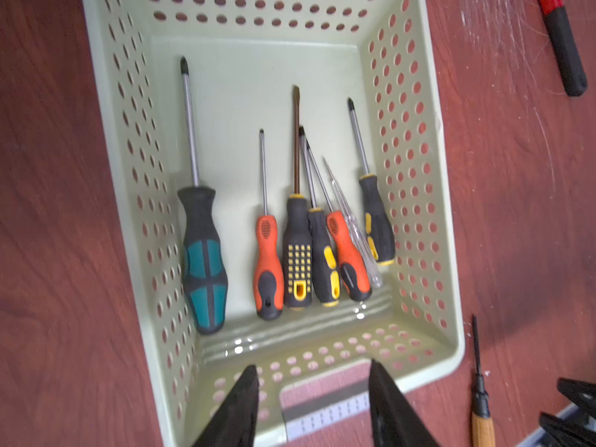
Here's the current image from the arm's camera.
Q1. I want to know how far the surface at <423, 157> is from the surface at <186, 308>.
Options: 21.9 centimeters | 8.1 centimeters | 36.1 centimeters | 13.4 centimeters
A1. 21.9 centimeters

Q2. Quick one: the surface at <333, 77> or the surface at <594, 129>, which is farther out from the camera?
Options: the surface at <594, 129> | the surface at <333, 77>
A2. the surface at <594, 129>

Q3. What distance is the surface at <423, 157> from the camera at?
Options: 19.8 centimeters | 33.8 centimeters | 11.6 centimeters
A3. 19.8 centimeters

